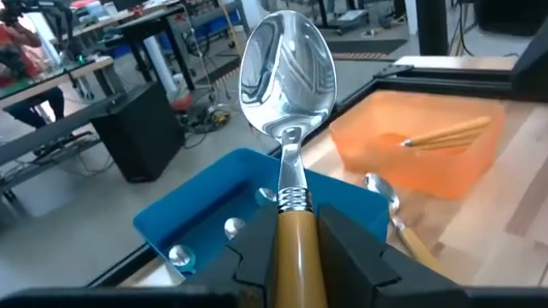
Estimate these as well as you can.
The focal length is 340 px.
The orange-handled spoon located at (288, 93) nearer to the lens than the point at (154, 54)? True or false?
True.
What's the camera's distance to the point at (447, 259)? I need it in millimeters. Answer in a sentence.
The z-distance from the camera to the point at (447, 259) is 324 mm.
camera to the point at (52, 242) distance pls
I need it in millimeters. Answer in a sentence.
The point at (52, 242) has a depth from the camera of 2089 mm.
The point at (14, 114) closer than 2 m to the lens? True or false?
False.
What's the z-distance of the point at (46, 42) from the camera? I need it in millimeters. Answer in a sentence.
From the lens, the point at (46, 42) is about 2673 mm away.
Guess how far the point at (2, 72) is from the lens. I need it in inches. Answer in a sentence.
Looking through the camera, the point at (2, 72) is about 99.1 in away.
